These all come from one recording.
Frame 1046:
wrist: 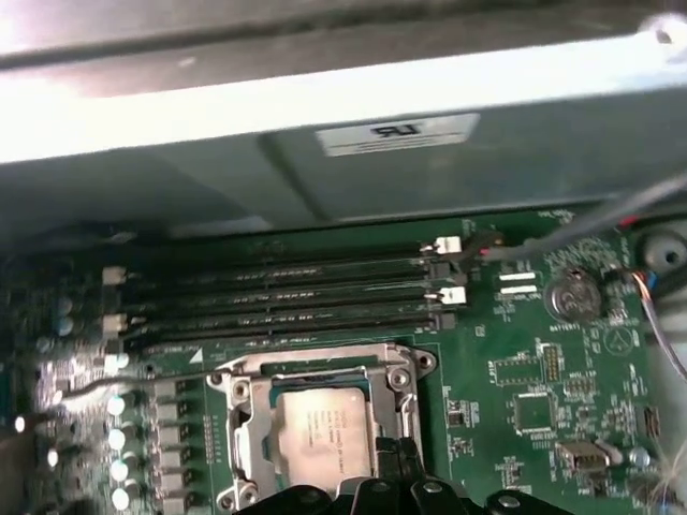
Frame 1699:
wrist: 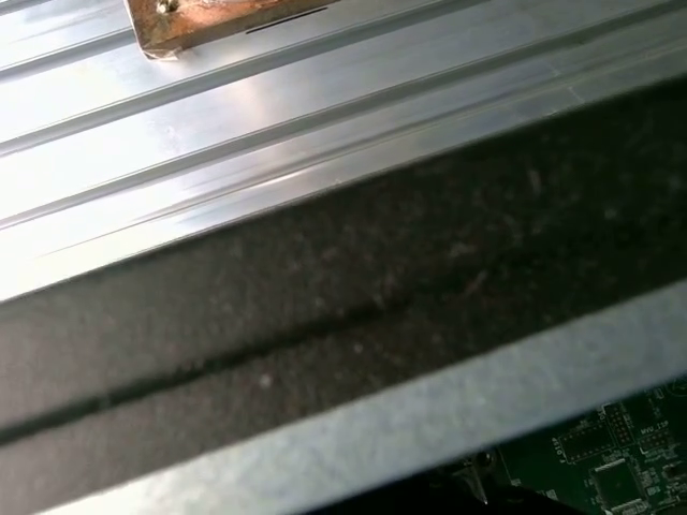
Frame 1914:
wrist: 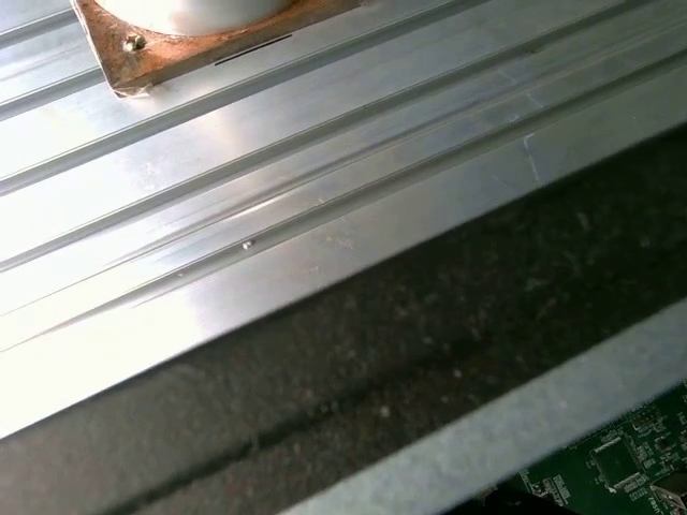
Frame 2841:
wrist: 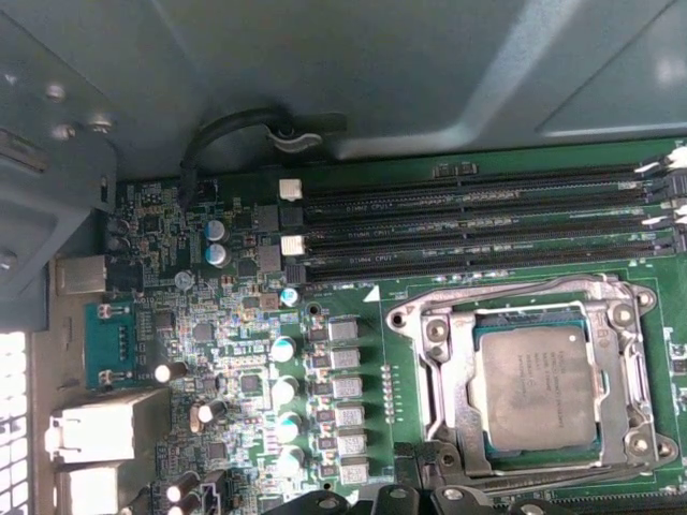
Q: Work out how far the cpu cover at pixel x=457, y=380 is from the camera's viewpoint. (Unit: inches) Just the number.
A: 6.1
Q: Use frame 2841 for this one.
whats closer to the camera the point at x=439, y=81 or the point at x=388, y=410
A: point at x=439, y=81
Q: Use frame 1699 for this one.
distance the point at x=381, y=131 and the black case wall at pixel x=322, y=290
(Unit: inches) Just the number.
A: 7.9
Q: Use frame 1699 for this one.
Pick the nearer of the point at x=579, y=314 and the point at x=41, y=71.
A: point at x=579, y=314
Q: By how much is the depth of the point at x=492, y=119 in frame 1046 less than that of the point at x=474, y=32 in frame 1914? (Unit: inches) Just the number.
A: 5.8
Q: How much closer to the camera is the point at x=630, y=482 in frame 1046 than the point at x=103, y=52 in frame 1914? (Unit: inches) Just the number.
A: 1.2
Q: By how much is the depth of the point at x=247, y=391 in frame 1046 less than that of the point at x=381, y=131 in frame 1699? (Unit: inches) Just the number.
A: 1.1
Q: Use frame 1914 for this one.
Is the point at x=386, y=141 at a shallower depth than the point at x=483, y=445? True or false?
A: False
